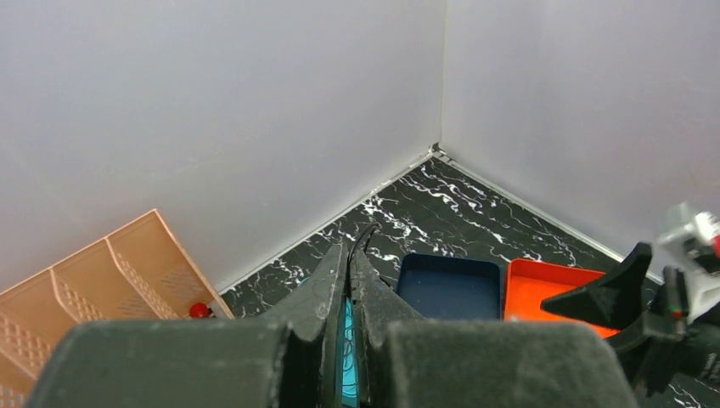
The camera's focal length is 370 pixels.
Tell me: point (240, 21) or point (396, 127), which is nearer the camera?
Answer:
point (240, 21)
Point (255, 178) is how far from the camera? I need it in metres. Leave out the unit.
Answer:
0.735
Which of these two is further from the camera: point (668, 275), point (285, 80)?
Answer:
point (285, 80)
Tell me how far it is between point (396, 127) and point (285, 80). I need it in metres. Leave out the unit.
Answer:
0.335
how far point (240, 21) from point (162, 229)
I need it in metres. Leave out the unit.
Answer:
0.361
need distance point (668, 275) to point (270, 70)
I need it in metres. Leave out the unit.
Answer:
0.616
